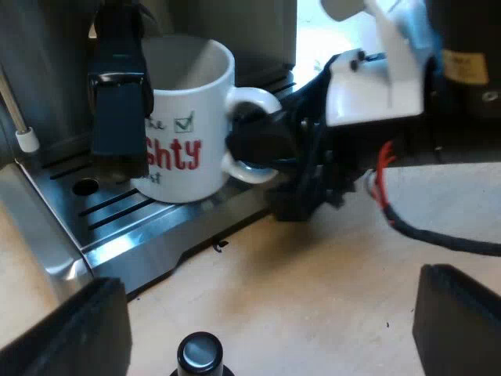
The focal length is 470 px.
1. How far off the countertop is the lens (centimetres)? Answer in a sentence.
It's 30.6cm up.
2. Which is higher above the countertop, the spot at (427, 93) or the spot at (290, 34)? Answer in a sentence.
It's the spot at (427, 93).
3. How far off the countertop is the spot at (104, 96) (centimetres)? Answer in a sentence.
It's 19.3cm up.
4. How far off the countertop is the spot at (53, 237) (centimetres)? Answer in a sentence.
It's 5.3cm up.
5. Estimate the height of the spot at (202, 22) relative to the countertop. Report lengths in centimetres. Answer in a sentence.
It's 12.7cm up.
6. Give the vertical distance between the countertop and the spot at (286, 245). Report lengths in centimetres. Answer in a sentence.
It's 0.0cm up.
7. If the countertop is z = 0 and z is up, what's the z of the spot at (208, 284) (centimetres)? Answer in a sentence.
Its height is 0.0cm.
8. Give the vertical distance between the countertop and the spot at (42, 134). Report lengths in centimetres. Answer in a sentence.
It's 7.4cm up.
